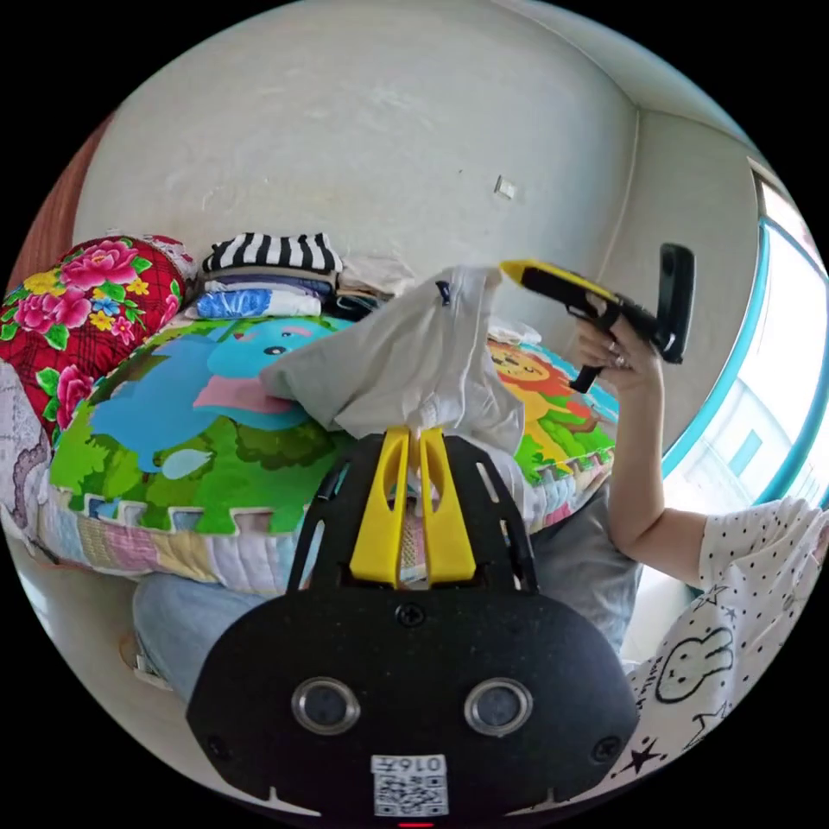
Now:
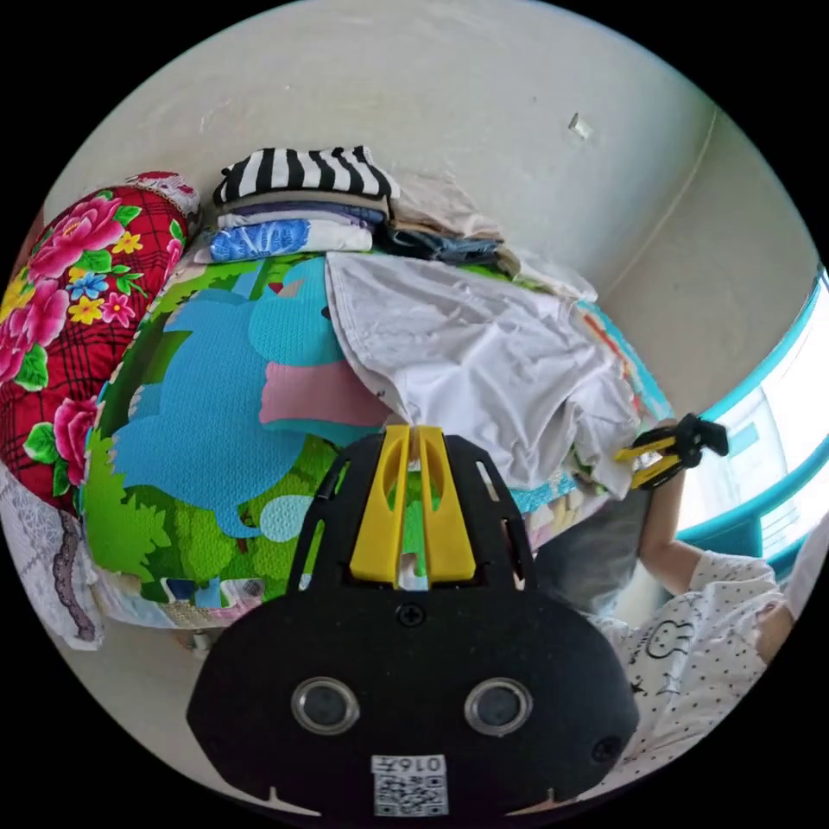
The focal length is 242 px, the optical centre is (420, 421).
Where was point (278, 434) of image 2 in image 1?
[202, 414]
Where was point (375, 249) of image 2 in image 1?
[324, 314]
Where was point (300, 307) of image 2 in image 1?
[252, 347]
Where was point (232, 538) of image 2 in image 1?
[143, 472]
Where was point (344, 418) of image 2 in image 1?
[252, 407]
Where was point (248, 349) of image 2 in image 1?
[204, 368]
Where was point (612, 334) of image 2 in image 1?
[560, 365]
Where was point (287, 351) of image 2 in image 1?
[230, 370]
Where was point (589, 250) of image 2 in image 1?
[538, 305]
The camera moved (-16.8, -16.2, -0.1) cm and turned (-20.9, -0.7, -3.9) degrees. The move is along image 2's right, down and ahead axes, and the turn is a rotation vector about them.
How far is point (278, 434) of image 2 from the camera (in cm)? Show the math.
In image 1: (202, 414)
Lens distortion: too large to triangulate
Depth ≈ 28.2 cm
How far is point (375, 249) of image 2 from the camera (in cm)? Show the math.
In image 1: (324, 314)
Lens distortion: too large to triangulate
Depth ≈ 60.7 cm
